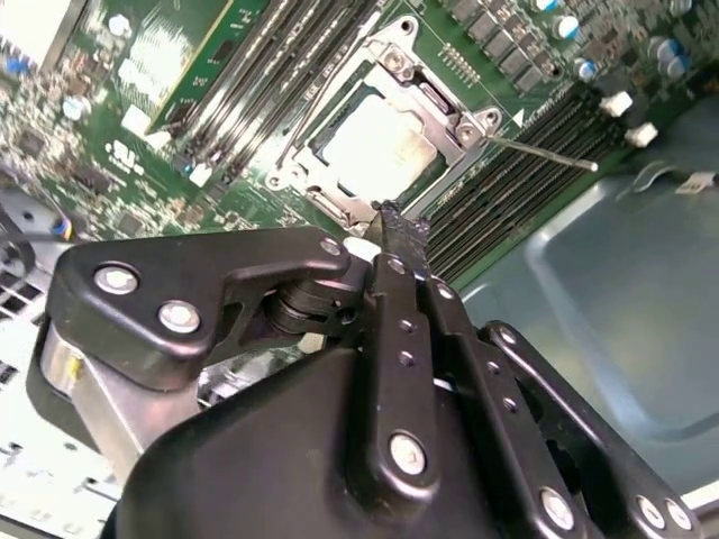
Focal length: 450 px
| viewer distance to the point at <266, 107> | 20.5 cm |
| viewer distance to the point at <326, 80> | 19.9 cm |
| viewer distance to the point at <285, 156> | 21.6 cm |
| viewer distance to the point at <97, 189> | 23.1 cm |
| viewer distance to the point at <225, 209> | 23.6 cm |
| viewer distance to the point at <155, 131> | 19.0 cm |
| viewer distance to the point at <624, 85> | 18.5 cm |
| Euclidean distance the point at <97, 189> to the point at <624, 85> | 25.5 cm |
